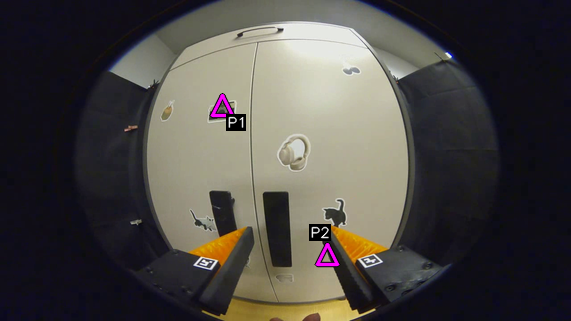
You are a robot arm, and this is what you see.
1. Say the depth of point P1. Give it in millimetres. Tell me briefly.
It's about 193 millimeters away.
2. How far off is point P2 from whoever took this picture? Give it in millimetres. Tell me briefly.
Somewhere near 189 millimeters.
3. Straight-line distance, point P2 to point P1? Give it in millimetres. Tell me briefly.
~326 millimeters
